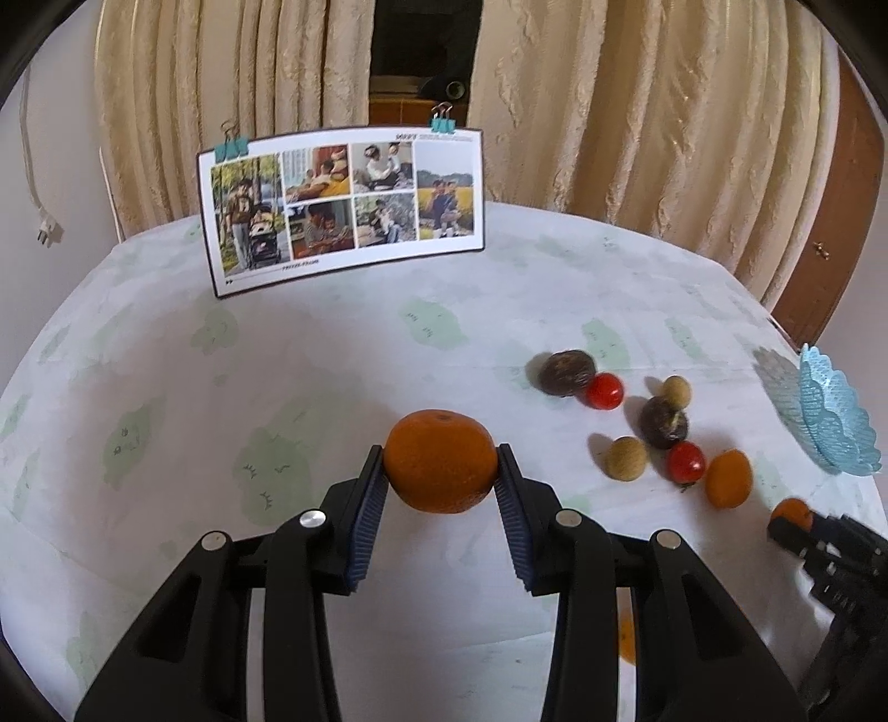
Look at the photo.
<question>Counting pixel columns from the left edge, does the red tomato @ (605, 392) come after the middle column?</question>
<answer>yes</answer>
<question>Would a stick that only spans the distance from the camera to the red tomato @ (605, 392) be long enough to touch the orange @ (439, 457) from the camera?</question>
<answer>yes</answer>
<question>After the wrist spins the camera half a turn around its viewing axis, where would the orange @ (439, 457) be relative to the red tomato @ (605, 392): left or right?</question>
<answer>right</answer>
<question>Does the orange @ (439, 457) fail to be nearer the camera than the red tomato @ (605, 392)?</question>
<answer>no</answer>
